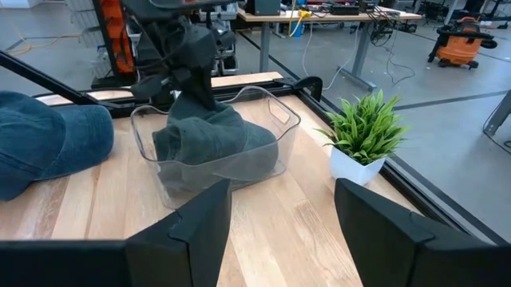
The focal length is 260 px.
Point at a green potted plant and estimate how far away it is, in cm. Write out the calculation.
Pixel: (366, 135)
Edge pixels: (333, 147), (403, 126)
Size in pixels = sqrt((403 - 333)**2 + (147 - 126)**2) = 73 px
Real size ~ 10.6 cm
Depth = focal length * real size / size in pixels = 260 * 10.6 / 73 = 37.8 cm
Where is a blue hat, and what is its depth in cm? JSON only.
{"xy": [56, 139], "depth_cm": 43.1}
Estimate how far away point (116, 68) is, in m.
2.41
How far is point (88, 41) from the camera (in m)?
2.33
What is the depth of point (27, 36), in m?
3.53
